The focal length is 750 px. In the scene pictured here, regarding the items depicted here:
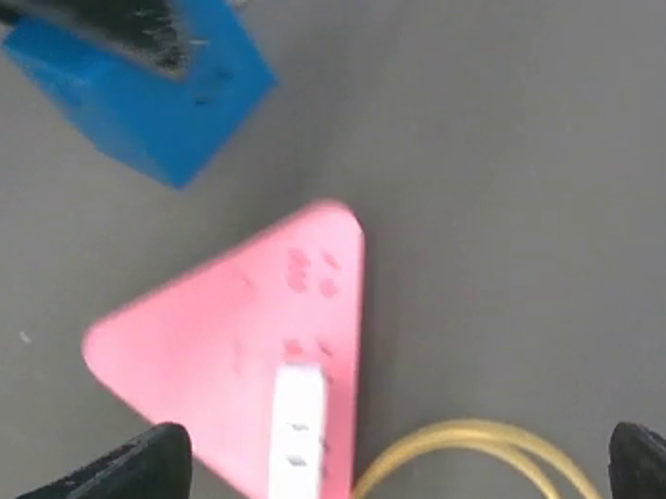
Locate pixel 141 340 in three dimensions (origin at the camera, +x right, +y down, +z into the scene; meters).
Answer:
(-0.082, 0.040, 0.332)

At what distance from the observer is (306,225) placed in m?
0.356

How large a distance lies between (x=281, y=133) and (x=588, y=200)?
16.5 cm

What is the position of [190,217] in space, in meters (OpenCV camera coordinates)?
(-0.071, -0.015, 0.397)

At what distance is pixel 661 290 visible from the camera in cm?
36.9

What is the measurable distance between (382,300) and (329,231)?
0.155ft

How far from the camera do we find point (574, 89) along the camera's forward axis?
1.341 ft

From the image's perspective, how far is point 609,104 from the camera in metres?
0.405

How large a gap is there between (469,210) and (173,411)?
0.177 metres

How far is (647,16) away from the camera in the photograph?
42.1cm

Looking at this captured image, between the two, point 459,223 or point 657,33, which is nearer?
point 459,223

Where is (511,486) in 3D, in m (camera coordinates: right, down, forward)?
(0.085, 0.112, 0.342)

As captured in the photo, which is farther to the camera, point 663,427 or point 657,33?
point 657,33

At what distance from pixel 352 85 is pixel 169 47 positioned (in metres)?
0.173

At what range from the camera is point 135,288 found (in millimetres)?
386

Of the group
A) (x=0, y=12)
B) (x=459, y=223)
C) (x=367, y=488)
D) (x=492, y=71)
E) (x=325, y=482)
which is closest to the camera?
(x=0, y=12)

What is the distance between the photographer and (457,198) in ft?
1.285

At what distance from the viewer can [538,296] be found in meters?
0.372

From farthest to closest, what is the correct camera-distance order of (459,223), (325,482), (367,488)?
(459,223) > (367,488) > (325,482)

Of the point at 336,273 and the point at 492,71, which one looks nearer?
the point at 336,273

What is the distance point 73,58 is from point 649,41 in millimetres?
306

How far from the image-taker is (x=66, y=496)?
0.104 metres

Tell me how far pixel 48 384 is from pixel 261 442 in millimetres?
119
